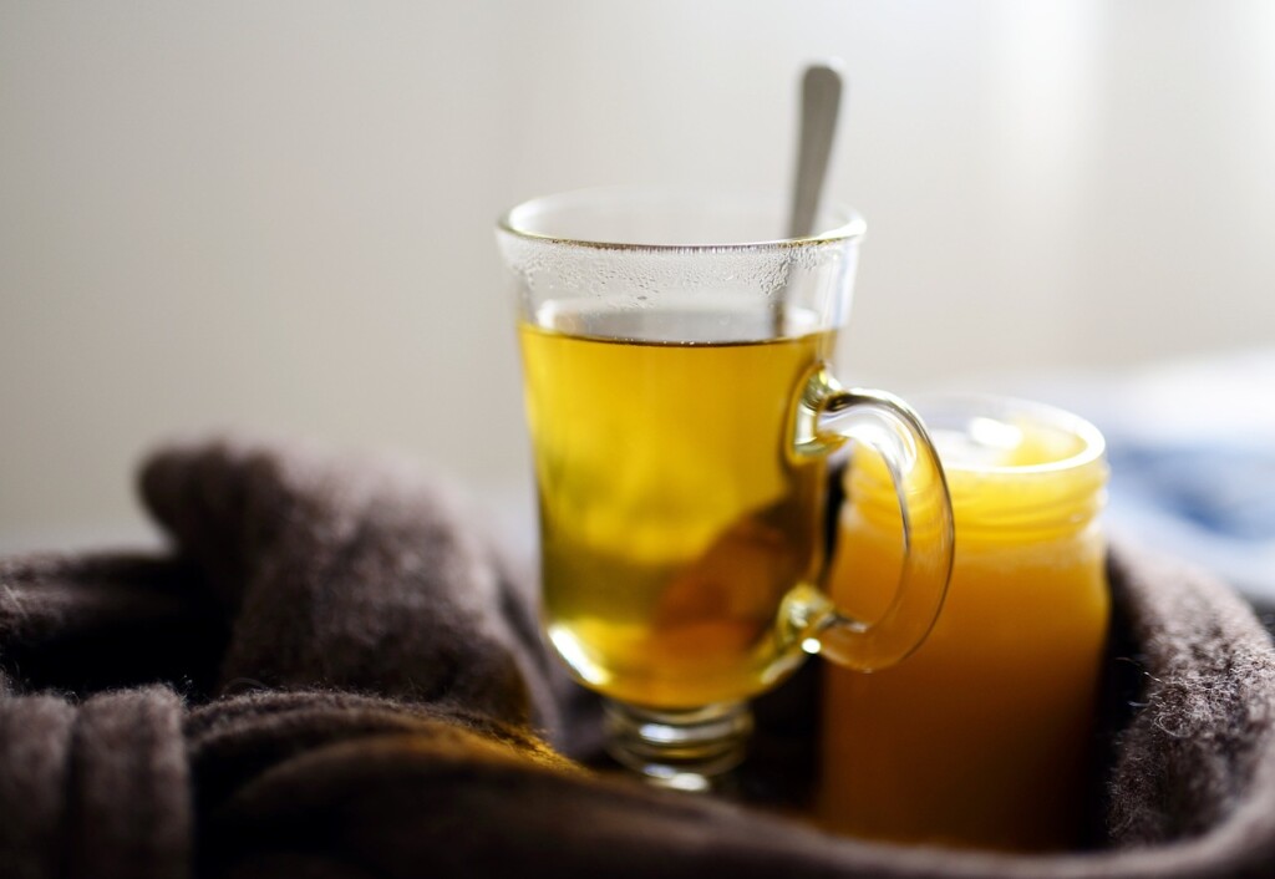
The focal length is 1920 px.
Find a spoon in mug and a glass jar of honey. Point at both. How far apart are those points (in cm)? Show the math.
Spoon in mug: pixel (813, 145), depth ~ 46.5 cm
Glass jar of honey: pixel (985, 641), depth ~ 42.7 cm
Offset in the image plane ~ 12.1 cm
Depth offset = 46.5 - 42.7 = 3.8 cm
Total distance = sqrt(offset in the image plane**2 + depth offset**2) = sqrt(12.1**2 + 3.8**2) = 12.7 cm
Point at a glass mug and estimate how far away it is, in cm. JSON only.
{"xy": [701, 460], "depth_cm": 43.1}
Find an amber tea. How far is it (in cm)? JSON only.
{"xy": [674, 496], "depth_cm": 43.3}
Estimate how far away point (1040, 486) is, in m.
0.425
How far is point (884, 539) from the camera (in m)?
0.439
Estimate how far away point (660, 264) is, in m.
0.416
